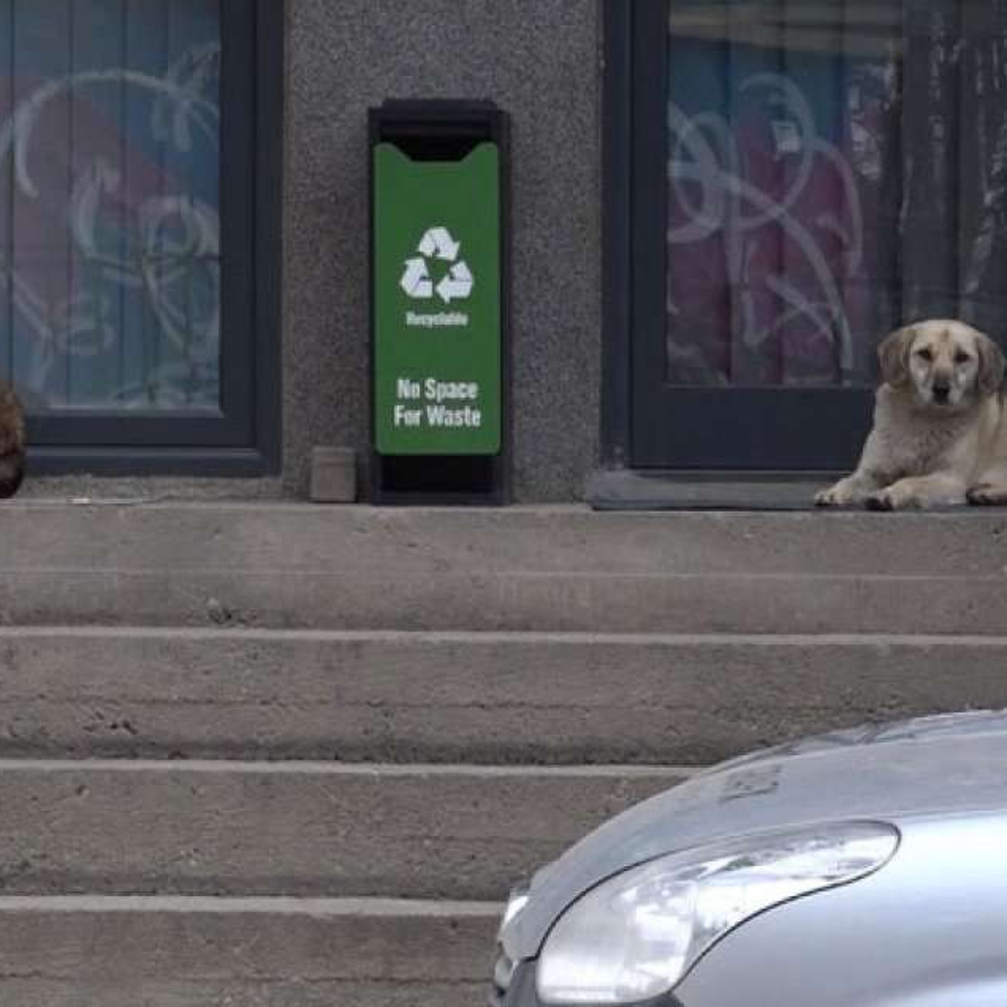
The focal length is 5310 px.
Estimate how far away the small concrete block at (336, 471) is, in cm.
1840.6
